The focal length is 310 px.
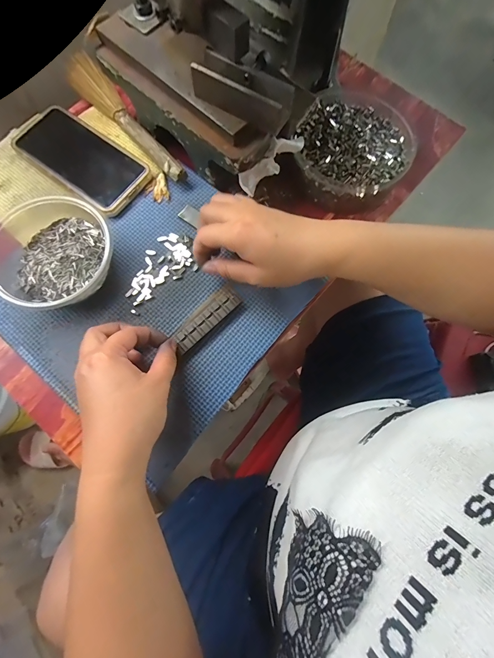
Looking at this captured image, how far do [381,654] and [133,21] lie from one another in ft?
1.739

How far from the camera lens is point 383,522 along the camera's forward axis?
0.181 meters

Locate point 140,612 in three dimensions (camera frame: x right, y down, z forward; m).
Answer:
(-0.073, 0.194, 0.213)

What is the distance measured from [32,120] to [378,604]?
0.561 meters

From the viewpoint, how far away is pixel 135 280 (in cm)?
33.0

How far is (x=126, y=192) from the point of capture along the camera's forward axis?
34.9 centimetres

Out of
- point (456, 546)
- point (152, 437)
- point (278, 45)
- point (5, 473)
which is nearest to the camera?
point (456, 546)

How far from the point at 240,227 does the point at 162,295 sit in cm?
11.9

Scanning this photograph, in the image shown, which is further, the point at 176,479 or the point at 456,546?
the point at 176,479

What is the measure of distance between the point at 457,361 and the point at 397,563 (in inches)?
23.68

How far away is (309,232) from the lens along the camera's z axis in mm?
256

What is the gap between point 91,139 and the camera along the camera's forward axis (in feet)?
1.207

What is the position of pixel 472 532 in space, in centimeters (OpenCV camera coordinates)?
(11.4, 10.4, 15.8)

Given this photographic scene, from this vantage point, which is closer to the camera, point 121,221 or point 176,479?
point 121,221

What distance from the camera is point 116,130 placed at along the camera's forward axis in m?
0.384

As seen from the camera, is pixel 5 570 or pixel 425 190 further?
pixel 425 190

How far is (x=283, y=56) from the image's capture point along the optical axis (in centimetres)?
33.1

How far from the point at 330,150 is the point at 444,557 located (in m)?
0.367

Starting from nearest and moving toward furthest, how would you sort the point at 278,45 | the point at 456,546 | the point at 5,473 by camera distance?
1. the point at 456,546
2. the point at 278,45
3. the point at 5,473

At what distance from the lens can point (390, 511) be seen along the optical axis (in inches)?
7.22

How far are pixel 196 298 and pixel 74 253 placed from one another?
129 millimetres

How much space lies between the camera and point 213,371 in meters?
0.310

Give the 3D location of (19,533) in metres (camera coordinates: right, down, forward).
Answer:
(-0.595, 0.534, 0.812)
